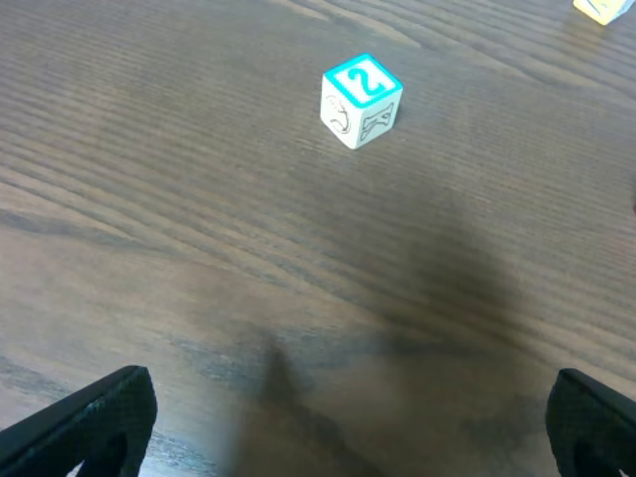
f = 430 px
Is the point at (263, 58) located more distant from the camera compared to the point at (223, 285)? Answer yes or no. yes
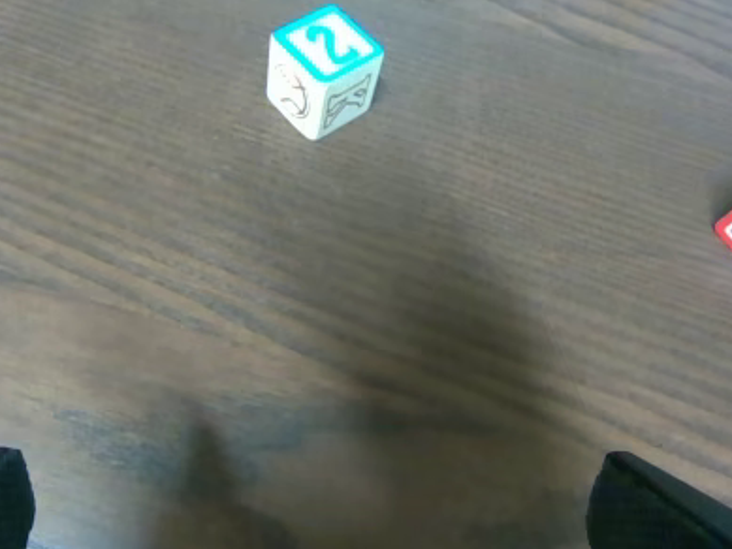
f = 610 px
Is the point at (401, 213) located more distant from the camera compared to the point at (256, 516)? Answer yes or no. yes
